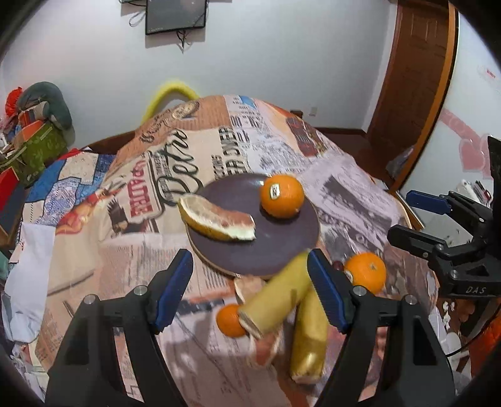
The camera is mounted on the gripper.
### The newspaper-print cloth @ (219, 150) is where the stickered orange @ (282, 196) needs to go. Does it have to move closer to the camera or farther from the camera?
Farther.

### Relative to the camera, is the newspaper-print cloth @ (219, 150) closer or farther than the dark plate @ (281, 250)?
Farther.

### Which is it for the newspaper-print cloth @ (219, 150) to reach the pomelo wedge: farther from the camera, or closer to it?
Closer.

### Is a gripper opening of 3 cm too small to fit around the stickered orange @ (282, 196)? (Y/N)
Y.

### In this photo, would you say the pomelo wedge is down or up from the newspaper-print cloth @ (219, 150)?
Down.

### To land on the newspaper-print cloth @ (219, 150), should the dark plate @ (281, 250) move up or down on screen?
Up.

